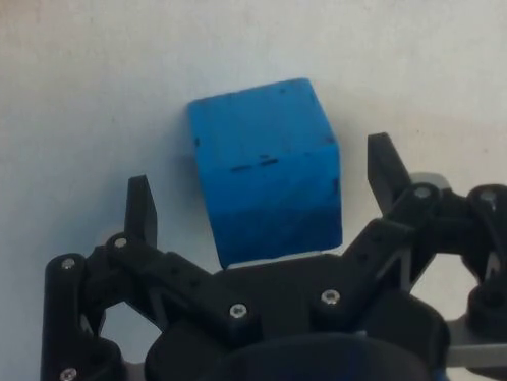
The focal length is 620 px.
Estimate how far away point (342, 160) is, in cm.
27.4
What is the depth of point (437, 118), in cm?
26.3
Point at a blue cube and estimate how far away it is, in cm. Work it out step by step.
Pixel: (266, 145)
Edges: (202, 185), (338, 158)
Apparent span = sqrt((338 - 202)^2 + (185 - 158)^2) = 139 px
Physical span ≈ 4.7 cm
Depth = focal length * physical span / apparent span = 620 * 4.7 / 139 = 21.0 cm
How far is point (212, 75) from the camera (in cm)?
24.4
